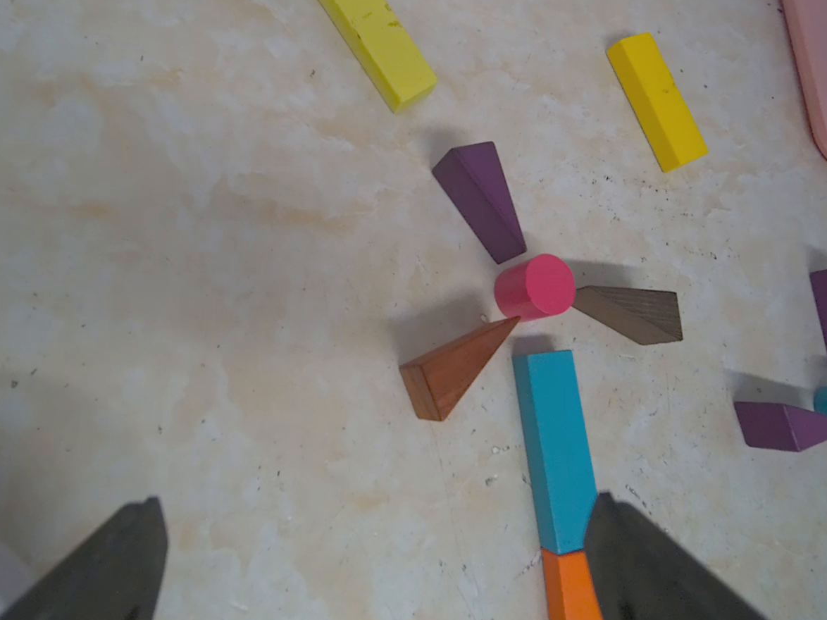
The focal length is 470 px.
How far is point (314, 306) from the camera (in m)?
0.234
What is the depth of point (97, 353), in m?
0.203
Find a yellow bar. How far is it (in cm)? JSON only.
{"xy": [391, 58], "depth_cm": 26.4}
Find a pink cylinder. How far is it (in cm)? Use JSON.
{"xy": [537, 287], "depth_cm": 23.9}
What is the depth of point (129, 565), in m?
0.080
